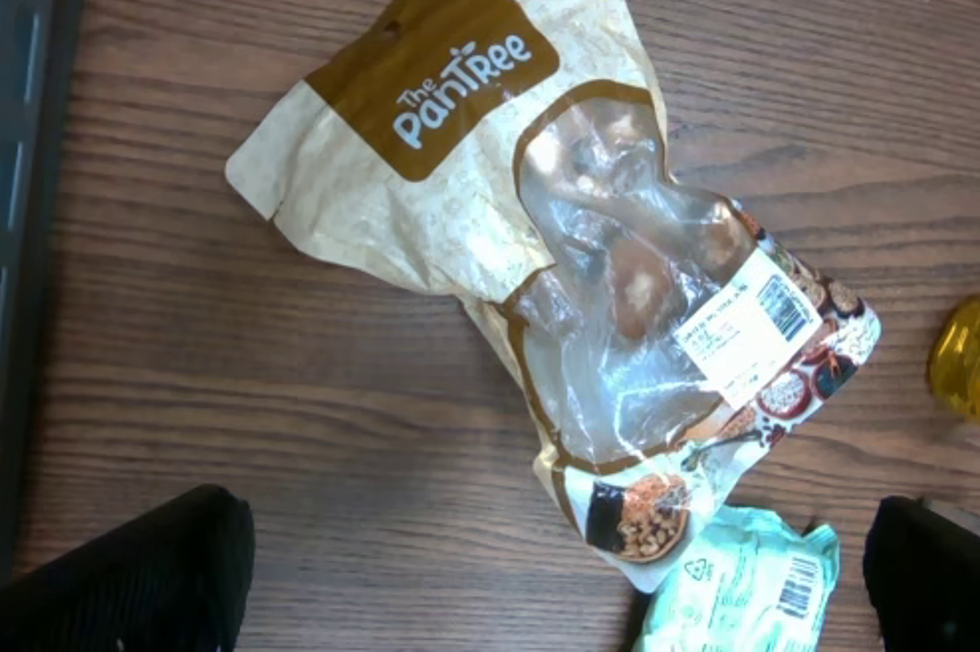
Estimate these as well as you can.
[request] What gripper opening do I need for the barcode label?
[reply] ~4.7 centimeters
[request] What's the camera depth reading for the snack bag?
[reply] ~20.6 centimeters
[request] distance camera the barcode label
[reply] ~23.5 centimeters
